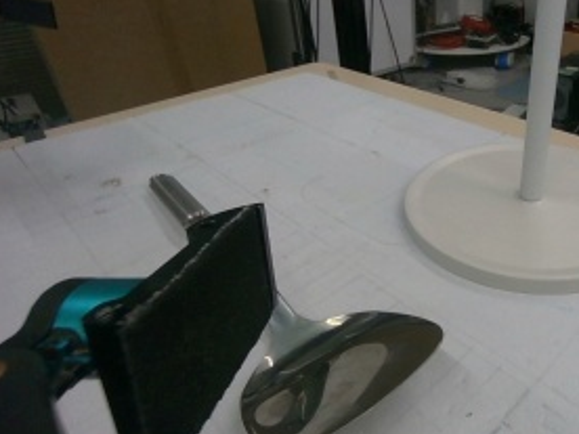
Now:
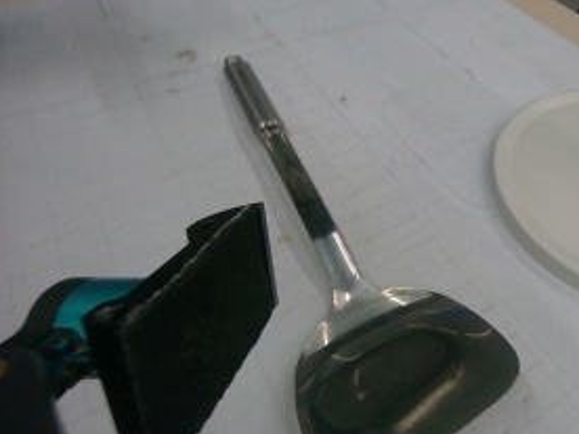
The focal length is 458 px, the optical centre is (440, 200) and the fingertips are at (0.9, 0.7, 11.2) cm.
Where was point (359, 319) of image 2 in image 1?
[300, 342]
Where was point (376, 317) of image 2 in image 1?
[316, 337]
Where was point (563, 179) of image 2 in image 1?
[466, 209]
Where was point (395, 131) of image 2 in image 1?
[315, 205]
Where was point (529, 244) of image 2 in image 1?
[446, 261]
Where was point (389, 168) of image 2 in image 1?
[313, 233]
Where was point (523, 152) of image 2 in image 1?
[429, 196]
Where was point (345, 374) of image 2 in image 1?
[290, 382]
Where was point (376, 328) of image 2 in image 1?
[318, 346]
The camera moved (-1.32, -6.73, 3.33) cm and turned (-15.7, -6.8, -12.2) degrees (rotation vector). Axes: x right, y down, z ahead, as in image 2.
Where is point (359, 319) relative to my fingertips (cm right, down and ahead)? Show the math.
Same point in image 1: (300, 342)
Lens distortion: small
Corrected for the turn = (300, 342) rotated by (15.7, 6.8, 12.2) degrees = (349, 186)
Disparity in y = 186 - 319 = -133 px
Pixels from centre = 186 - 200 = -14 px
Depth = (focal length * move down - pixels from centre * move ahead) / disparity = (458 * (-6.73) - (-14) * 3.33) / (-133) = (-3082.34 - (-46.62)) / (-133) = -3035.72 / (-133) = 22.8 cm
Right of the camera = (x - centre x) * depth / focal length = (359 - 440) * 22.8 / 458 = -4.0 cm
Down from the camera = (y - centre y) * depth / focal length = (319 - 200) * 22.8 / 458 = 5.9 cm
Offset = (right, down, depth) - fingertips = (-4.0, 5.9, 22.8) - (0.9, 0.7, 11.2) = (-4.9, 5.2, 11.6) cm
If I closed now, would that point be between the fingertips? no
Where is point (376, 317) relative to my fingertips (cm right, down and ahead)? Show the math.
Same point in image 1: (316, 337)
Lens distortion: small
Corrected for the turn = (316, 337) rotated by (15.7, 6.8, 12.2) degrees = (364, 185)
Disparity in y = 185 - 317 = -132 px
Pixels from centre = 185 - 200 = -15 px
Depth = (focal length * move down - pixels from centre * move ahead) / disparity = (458 * (-6.73) - (-15) * 3.33) / (-132) = (-3082.34 - (-49.95)) / (-132) = -3032.39 / (-132) = 23.0 cm
Right of the camera = (x - centre x) * depth / focal length = (376 - 440) * 23.0 / 458 = -3.2 cm
Down from the camera = (y - centre y) * depth / focal length = (317 - 200) * 23.0 / 458 = 5.9 cm
Offset = (right, down, depth) - fingertips = (-3.2, 5.9, 23.0) - (0.9, 0.7, 11.2) = (-4.1, 5.2, 11.8) cm
If I closed now, would that point be between the fingertips? no
